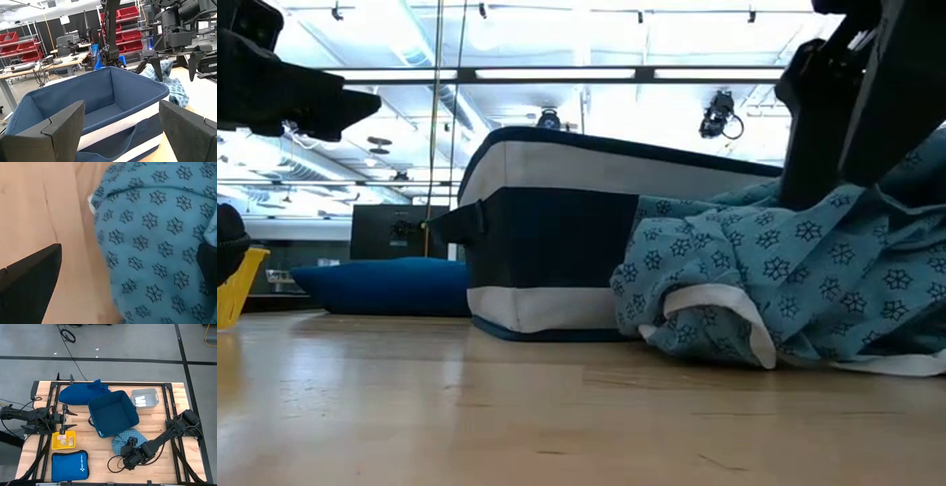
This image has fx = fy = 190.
[request] What's the sideways correction so the jaws line up with the cloth @ (164, 216)?
[reply] 1.7 cm to the right
[request] Vertical offset of the cloth @ (164, 216) w.r.t. gripper axis, gripper frame.
[reply] 1.9 cm up
